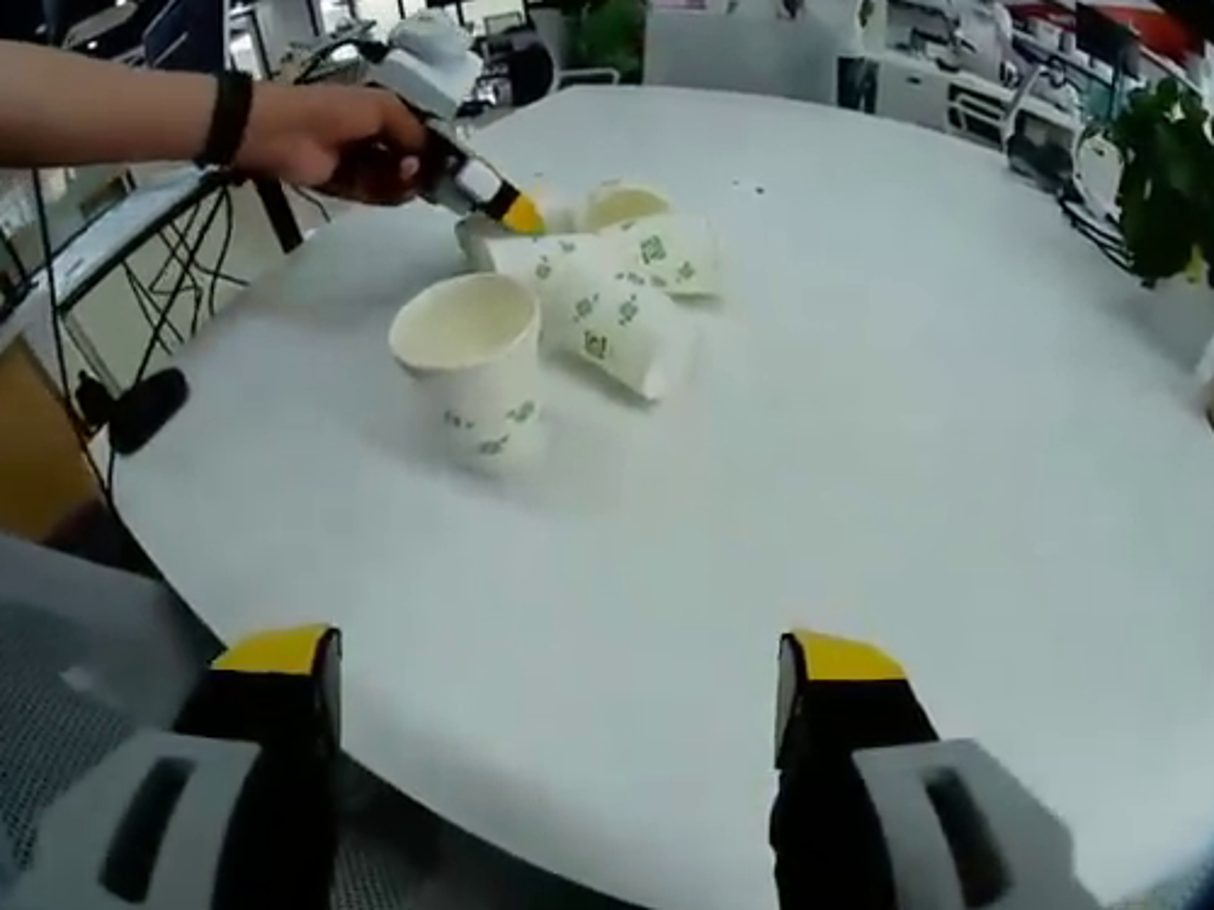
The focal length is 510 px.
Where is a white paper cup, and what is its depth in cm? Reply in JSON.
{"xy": [464, 336], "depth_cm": 26.2}
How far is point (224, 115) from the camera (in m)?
0.223
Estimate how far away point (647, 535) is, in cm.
24.1
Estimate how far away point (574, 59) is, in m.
1.909
